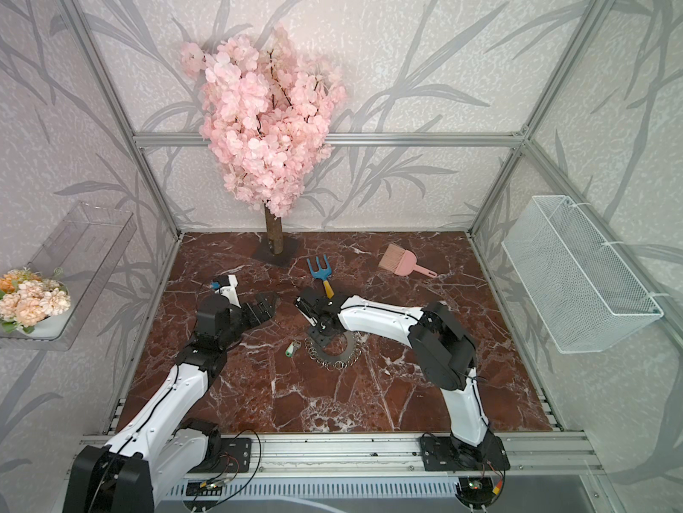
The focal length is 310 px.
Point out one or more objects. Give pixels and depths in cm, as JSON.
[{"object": "key with green tag", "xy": [295, 345], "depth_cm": 93.0}, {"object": "pink cherry blossom tree", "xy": [267, 131], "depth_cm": 76.1}]
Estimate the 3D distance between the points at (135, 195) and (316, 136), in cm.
63.4
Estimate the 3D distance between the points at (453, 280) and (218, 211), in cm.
89.2
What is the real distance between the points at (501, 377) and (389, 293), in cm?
38.6
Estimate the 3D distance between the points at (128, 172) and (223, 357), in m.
0.700
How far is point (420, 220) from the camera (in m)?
1.250
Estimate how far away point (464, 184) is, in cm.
112.3
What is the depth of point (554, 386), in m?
0.877
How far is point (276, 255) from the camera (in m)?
1.161
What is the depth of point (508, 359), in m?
0.907
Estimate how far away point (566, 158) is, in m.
0.837
